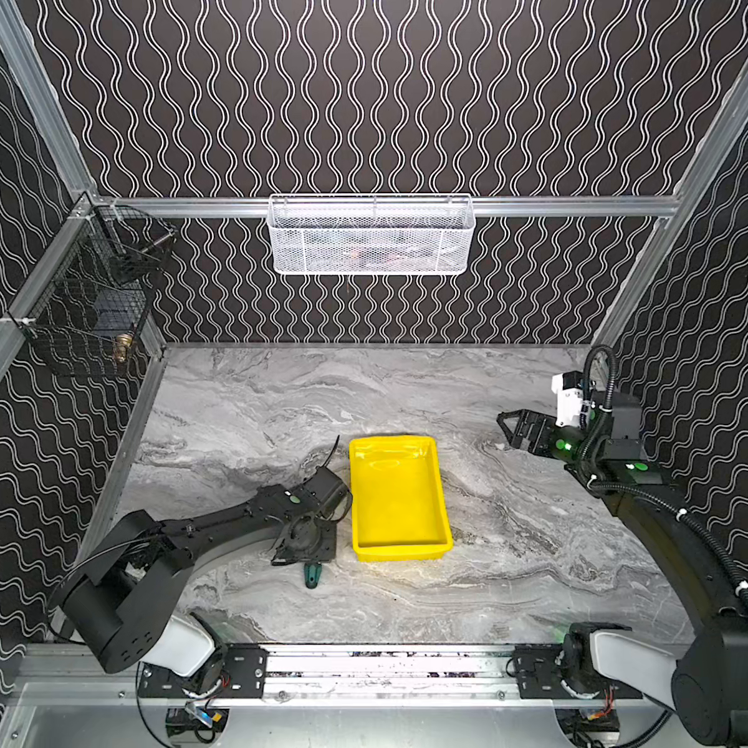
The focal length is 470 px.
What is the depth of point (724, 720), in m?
0.407
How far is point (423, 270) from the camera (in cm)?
93.4
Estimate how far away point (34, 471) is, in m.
0.801
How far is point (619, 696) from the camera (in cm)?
73.6
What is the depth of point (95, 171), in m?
0.914
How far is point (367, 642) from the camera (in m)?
0.792
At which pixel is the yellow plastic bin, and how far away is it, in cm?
(398, 501), 93.5 cm
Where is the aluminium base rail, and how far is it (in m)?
(293, 674), 0.767 m
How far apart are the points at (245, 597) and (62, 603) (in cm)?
42.9
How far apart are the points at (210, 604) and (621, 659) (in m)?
0.644
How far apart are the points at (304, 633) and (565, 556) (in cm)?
50.6
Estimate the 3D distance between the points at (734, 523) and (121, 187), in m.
1.316
